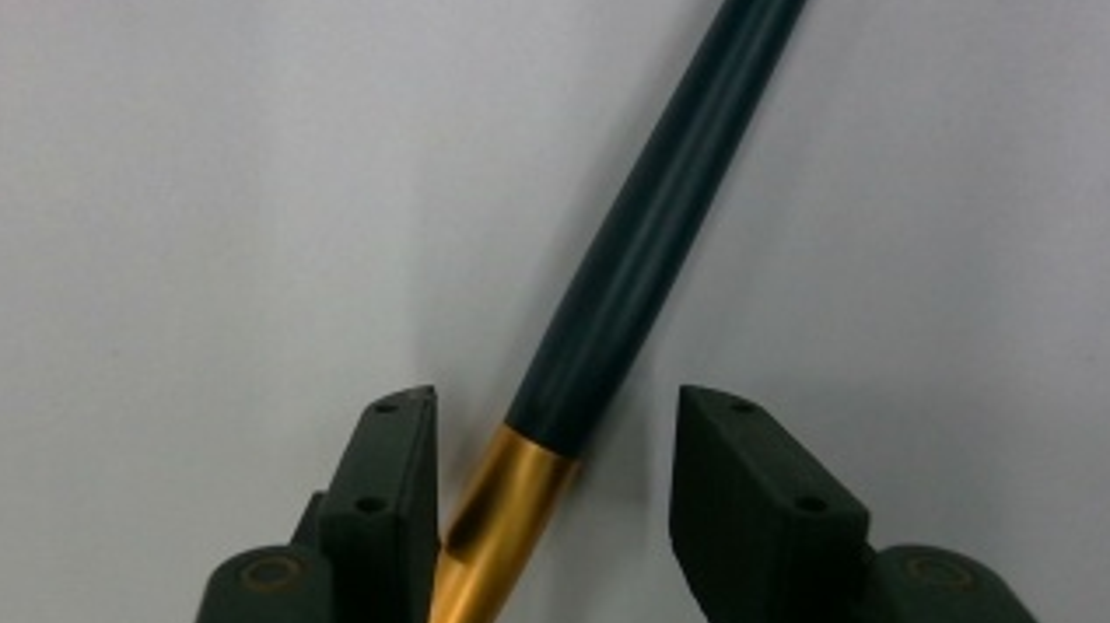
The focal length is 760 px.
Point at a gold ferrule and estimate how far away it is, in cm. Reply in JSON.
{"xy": [498, 537], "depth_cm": 10.5}
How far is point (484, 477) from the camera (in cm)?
10.4
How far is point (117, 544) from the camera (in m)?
0.120
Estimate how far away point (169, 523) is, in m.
0.119
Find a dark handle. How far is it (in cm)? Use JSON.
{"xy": [649, 239], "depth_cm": 10.0}
